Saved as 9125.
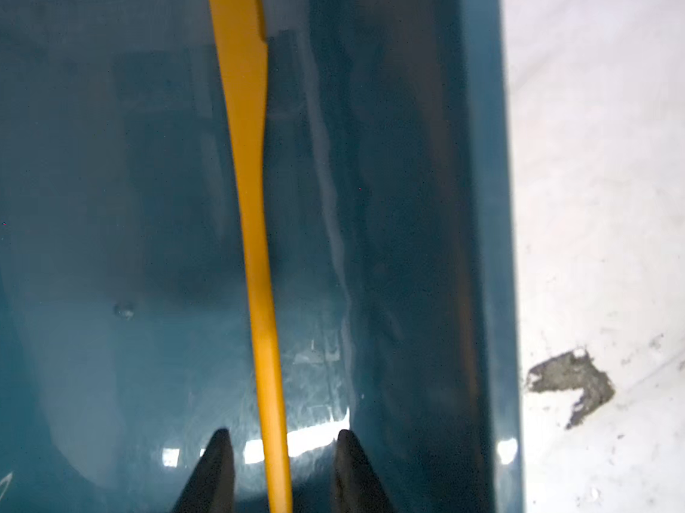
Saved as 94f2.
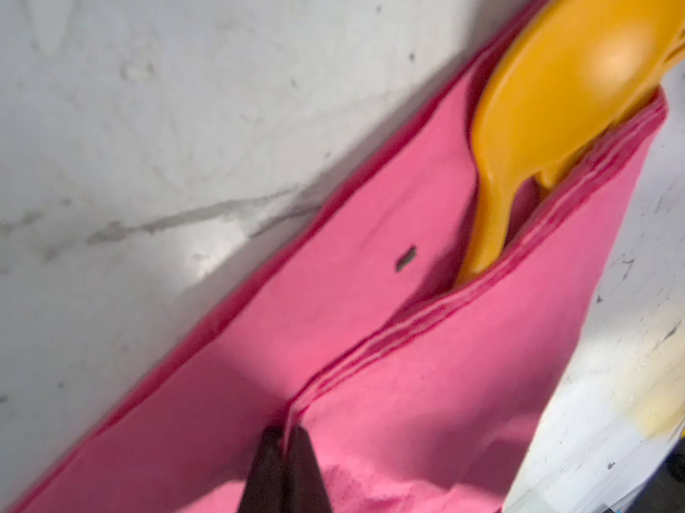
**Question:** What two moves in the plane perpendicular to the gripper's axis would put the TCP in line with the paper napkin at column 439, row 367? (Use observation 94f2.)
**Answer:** Right: 0.041 m; up: 0.009 m

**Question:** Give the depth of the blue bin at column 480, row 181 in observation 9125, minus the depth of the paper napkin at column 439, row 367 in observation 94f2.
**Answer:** -0.051 m

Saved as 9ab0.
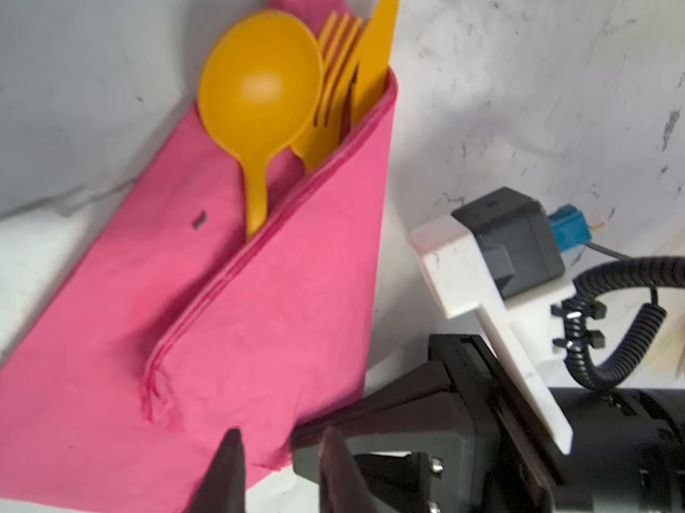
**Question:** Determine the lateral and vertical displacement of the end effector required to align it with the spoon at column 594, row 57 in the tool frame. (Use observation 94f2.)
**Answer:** Right: 0.058 m; up: 0.080 m

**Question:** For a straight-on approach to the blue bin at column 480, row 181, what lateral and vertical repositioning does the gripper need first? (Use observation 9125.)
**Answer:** Right: 0.027 m; up: 0.068 m

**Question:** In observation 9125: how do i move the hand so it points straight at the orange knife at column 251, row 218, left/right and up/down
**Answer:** Left: 0.009 m; up: 0.038 m

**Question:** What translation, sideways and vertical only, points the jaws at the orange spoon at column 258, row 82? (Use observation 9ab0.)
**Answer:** Left: 0.007 m; up: 0.068 m

